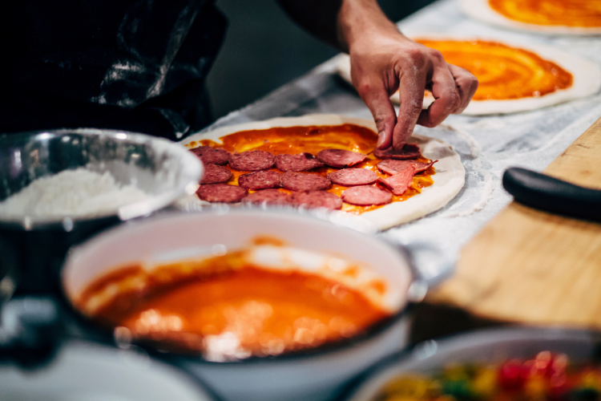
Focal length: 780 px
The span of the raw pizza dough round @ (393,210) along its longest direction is 11 in.
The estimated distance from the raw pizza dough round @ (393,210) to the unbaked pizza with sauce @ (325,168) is 5 in.
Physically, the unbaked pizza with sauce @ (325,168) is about 12 in in length.
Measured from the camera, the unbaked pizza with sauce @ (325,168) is 34 in away.
